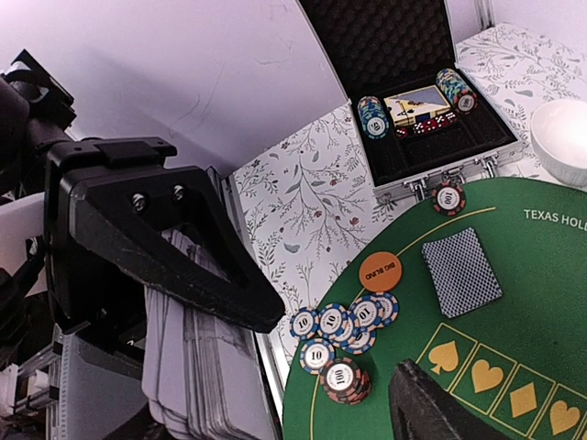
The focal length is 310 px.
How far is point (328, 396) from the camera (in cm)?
27.9
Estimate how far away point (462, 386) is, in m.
0.23
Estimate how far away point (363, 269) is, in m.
0.34
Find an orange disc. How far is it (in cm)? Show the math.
Position in the image: (380, 272)
Edge pixels: (359, 271), (402, 271)
Span in pixels = 402 − 359 = 43 px
True span ≈ 4.7 cm
Depth = focal length × true span ÷ span in pixels = 310 × 4.7 ÷ 43 = 33.9 cm
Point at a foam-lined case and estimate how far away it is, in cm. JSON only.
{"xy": [388, 48], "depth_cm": 41.8}
